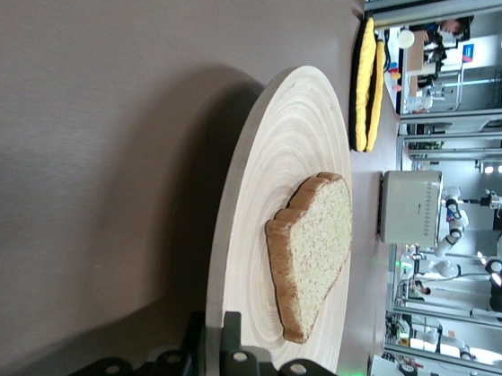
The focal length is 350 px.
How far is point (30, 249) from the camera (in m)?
0.12
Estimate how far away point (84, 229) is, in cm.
13.6
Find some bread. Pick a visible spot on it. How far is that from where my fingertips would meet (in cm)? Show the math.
Where the fingertips would meet: pixel (214, 345), depth ≈ 16.4 cm
Bread: pixel (308, 234), depth ≈ 27.9 cm
Forward = object depth − fingertip depth = 27.9 − 16.4 = 11.5 cm
Right of the fingertips ≈ 6.8 cm
Down from the fingertips ≈ -4.6 cm
Total distance = √(forward² + right² + down²) = √(11.5² + 6.8² + (-4.6)²) = 14.1 cm
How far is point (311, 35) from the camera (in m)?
0.39
